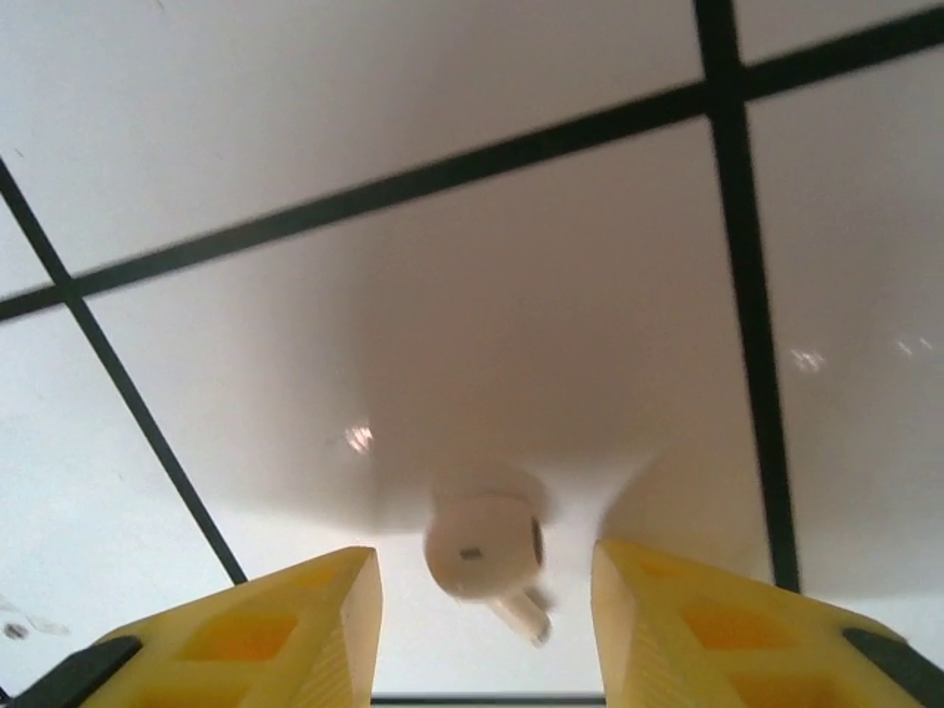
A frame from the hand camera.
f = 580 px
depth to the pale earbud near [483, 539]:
9 cm
